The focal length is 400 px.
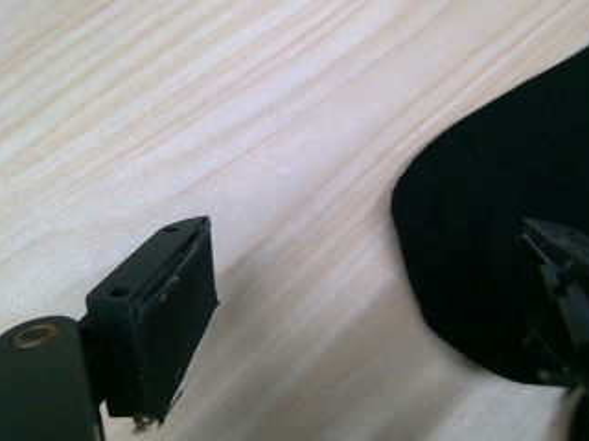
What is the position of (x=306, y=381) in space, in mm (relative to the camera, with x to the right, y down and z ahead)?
(4, 45, 112)

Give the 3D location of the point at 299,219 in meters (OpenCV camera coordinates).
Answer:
(0.002, 0.000, 0.123)

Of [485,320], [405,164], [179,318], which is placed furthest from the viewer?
[405,164]

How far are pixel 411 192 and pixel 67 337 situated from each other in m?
0.10

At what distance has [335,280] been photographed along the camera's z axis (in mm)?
119

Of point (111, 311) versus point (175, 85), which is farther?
point (175, 85)

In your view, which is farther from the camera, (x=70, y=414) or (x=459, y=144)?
(x=459, y=144)

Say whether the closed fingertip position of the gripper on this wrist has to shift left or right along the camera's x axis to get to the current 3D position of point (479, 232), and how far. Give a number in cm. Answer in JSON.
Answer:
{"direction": "right", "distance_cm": 3.2}

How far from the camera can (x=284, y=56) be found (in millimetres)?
138

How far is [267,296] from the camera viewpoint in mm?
118

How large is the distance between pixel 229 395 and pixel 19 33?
13.5cm

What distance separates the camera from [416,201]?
0.408 ft

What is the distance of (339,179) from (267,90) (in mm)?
39

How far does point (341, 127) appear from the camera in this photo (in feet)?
0.43

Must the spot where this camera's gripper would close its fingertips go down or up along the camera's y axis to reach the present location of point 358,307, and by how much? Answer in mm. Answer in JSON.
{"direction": "down", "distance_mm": 18}

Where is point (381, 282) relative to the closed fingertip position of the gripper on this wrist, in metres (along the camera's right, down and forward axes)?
(0.007, 0.011, 0.006)

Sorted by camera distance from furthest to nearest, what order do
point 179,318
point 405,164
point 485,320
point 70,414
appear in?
1. point 405,164
2. point 485,320
3. point 179,318
4. point 70,414

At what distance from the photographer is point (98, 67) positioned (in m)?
0.14

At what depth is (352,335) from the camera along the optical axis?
0.12m

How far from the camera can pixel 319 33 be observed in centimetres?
14.1

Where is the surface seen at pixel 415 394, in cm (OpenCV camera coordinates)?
(3.4, 5.0, 11.1)

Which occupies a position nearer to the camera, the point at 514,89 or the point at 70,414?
the point at 70,414

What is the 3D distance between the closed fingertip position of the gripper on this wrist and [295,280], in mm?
22

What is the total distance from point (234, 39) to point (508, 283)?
11.7cm

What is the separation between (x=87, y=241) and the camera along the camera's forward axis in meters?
0.12

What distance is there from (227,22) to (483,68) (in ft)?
0.30

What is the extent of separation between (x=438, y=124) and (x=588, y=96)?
5.7cm
